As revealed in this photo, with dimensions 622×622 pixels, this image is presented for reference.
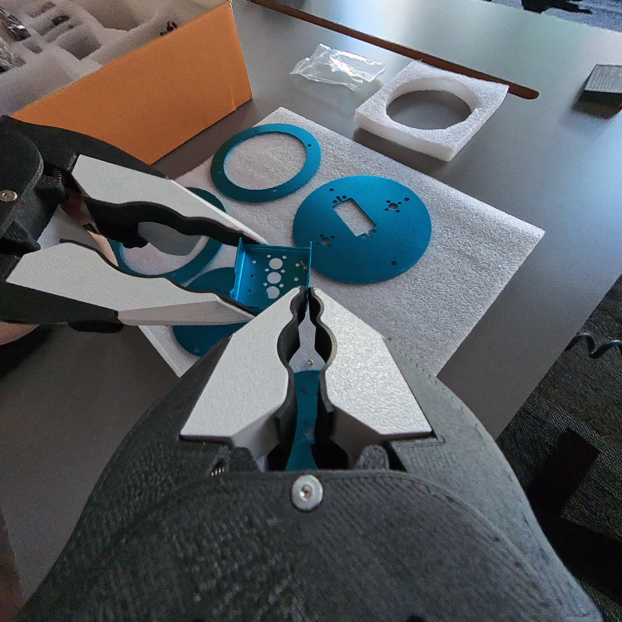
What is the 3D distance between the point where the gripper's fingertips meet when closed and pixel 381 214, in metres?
0.126

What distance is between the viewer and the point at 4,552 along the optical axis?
0.572ft

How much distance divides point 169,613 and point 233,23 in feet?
1.376

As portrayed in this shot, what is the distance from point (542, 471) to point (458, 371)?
84.7 cm

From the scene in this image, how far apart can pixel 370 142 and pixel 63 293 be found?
29.6cm

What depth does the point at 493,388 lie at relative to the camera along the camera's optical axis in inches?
6.70

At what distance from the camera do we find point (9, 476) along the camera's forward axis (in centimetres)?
17.9

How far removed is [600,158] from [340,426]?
35.3 cm

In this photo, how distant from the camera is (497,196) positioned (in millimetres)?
233

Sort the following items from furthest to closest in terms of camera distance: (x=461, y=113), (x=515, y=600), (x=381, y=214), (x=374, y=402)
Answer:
1. (x=461, y=113)
2. (x=381, y=214)
3. (x=374, y=402)
4. (x=515, y=600)

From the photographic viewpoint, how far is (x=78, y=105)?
23.0cm

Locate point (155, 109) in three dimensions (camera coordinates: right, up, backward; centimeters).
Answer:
(-16.1, 20.9, -27.0)

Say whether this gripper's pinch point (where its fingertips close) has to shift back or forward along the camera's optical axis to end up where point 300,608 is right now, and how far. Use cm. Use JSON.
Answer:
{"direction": "back", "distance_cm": 11.5}

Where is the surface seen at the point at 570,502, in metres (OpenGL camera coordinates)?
(0.673, -0.496, -0.677)

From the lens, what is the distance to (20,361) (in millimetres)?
213

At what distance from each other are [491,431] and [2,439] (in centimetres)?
33.8

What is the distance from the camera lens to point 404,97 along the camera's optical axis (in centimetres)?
30.5

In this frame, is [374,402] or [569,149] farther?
[569,149]

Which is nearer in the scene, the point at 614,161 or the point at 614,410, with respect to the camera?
the point at 614,161

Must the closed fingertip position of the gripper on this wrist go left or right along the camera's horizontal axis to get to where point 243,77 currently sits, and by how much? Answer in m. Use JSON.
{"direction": "left", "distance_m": 0.079}

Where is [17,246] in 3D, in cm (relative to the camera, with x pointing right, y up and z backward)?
(-12.8, 2.8, -11.4)

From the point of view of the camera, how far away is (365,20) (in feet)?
1.282

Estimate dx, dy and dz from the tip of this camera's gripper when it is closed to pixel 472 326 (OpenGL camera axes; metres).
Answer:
(0.117, -0.024, -0.033)

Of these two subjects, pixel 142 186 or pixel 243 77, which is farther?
pixel 243 77

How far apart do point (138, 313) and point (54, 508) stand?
160 millimetres

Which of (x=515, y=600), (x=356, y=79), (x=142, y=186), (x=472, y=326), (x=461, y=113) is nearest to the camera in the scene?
(x=515, y=600)

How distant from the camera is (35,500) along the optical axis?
17.2cm
